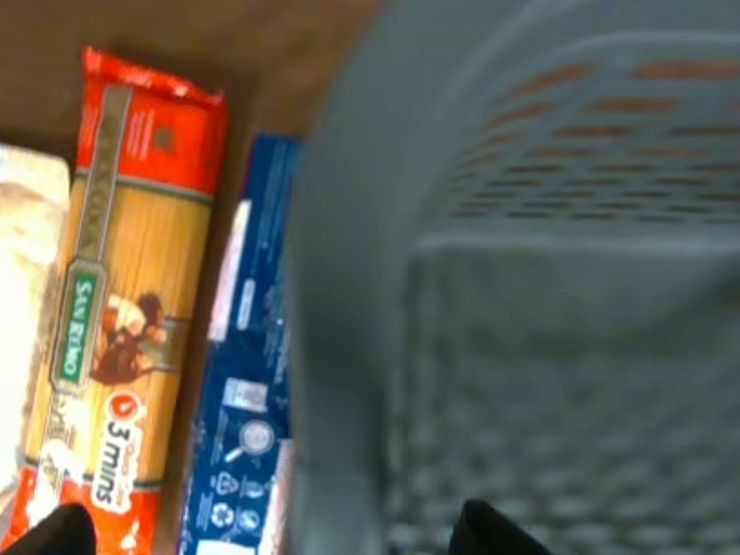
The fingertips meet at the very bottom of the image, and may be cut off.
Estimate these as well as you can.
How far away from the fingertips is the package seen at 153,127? About 302 mm straight-line.
